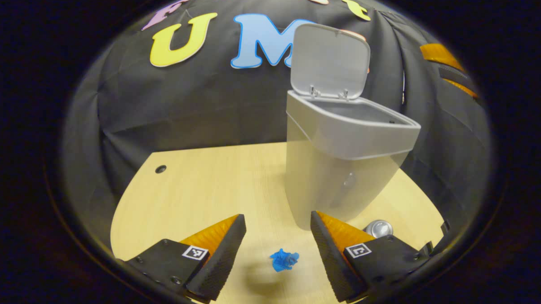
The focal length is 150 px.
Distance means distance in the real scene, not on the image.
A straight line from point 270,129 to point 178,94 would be 43.7cm long.
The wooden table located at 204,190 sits 38.6cm from the camera.
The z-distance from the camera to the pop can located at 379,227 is 18.7cm.
